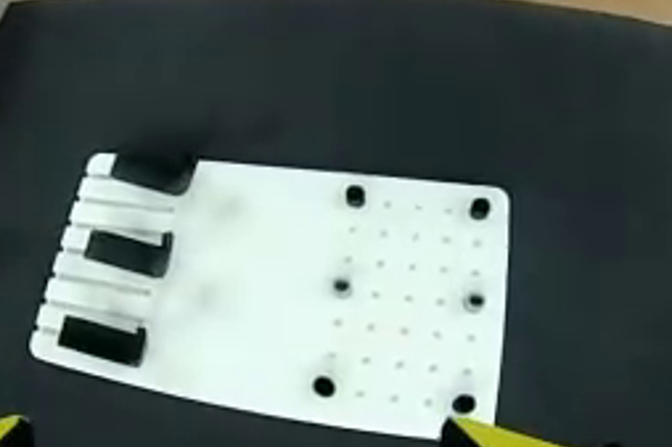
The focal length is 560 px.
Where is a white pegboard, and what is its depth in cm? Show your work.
Pixel: (297, 294)
Edges: (261, 414), (283, 169)
Apparent size = sqrt((283 - 261)**2 + (414 - 169)**2) = 246 px
Real size ~ 15.8 cm
Distance from the camera = focal length * real size / apparent size = 560 * 15.8 / 246 = 36.0 cm
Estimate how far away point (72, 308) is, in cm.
36.0
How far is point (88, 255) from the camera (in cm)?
34.7
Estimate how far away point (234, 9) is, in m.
0.454
